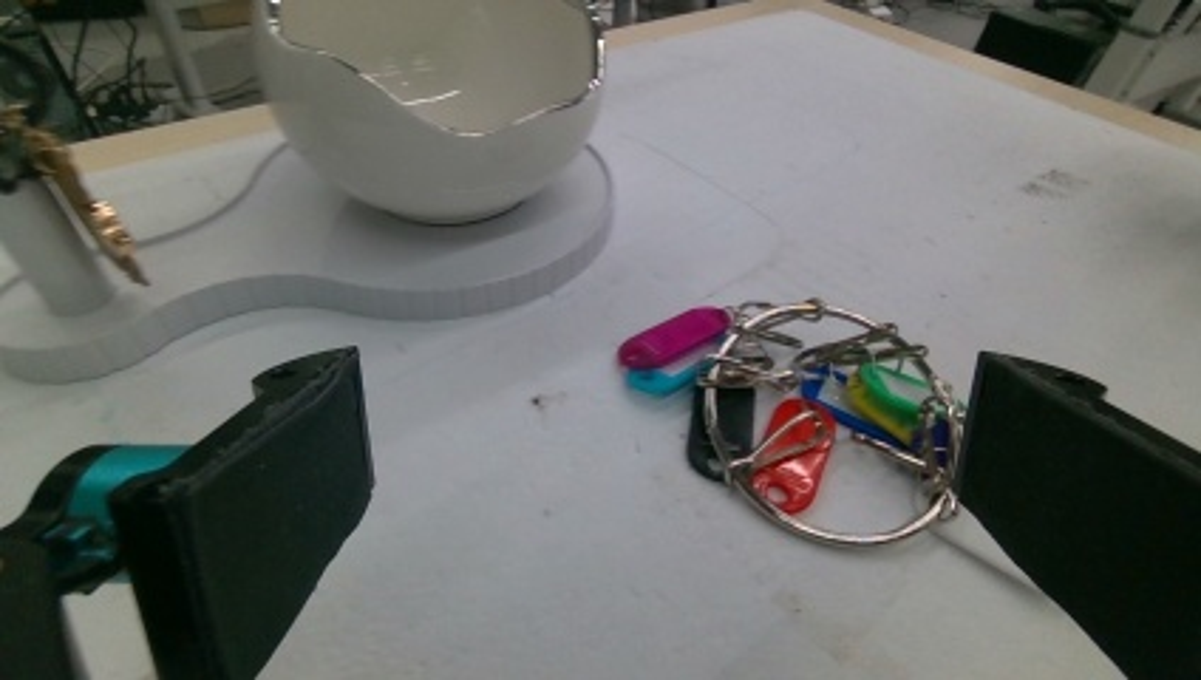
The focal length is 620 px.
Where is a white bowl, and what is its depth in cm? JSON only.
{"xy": [434, 92], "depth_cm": 29.3}
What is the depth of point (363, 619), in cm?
16.3
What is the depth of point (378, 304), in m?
0.240
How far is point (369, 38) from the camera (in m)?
0.266
